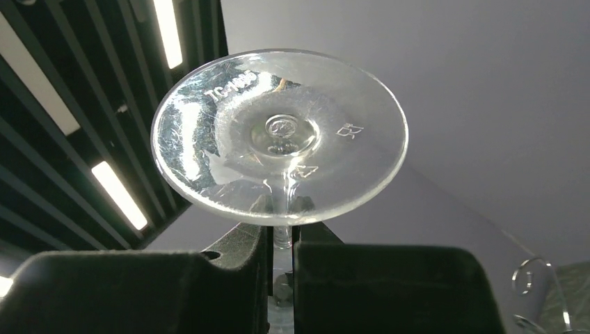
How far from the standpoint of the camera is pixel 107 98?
1781 mm

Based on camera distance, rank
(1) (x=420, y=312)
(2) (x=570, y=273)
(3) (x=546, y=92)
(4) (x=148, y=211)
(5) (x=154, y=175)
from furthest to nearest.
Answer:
(4) (x=148, y=211) → (5) (x=154, y=175) → (2) (x=570, y=273) → (3) (x=546, y=92) → (1) (x=420, y=312)

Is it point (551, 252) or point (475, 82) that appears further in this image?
point (551, 252)

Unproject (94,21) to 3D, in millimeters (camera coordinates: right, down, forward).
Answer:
(-979, -685, 1417)

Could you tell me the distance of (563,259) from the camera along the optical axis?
2.576ft

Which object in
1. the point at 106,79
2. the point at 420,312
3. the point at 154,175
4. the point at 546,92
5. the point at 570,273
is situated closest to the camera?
the point at 420,312

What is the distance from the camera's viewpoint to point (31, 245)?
219.5cm

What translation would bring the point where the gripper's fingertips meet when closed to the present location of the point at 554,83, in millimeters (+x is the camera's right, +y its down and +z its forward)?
(461, -165, 386)

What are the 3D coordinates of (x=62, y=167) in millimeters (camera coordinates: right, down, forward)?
(-1502, 11, 1888)

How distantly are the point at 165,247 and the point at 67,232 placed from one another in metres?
2.284

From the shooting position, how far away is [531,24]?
0.500 m

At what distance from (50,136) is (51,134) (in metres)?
0.034

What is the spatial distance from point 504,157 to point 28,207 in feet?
8.576

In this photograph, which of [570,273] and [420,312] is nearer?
[420,312]

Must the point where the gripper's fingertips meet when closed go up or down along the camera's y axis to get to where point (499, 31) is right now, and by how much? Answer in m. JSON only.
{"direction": "up", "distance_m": 0.259}

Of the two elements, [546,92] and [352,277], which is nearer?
[352,277]

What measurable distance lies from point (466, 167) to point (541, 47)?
0.352 metres

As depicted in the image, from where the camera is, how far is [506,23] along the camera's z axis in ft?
1.709

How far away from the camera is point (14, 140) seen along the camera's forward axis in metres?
1.513

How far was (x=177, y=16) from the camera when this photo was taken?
1.804m

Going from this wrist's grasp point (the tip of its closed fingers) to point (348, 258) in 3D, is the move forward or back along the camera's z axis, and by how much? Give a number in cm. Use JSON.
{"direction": "back", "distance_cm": 11.5}

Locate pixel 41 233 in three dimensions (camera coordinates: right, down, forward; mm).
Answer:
(-1905, 499, 2194)

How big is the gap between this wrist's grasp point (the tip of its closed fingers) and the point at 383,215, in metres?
0.755

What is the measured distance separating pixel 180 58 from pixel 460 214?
1939 millimetres

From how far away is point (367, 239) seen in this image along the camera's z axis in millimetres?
815

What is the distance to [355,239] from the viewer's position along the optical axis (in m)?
0.813

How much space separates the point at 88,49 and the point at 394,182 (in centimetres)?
160.4
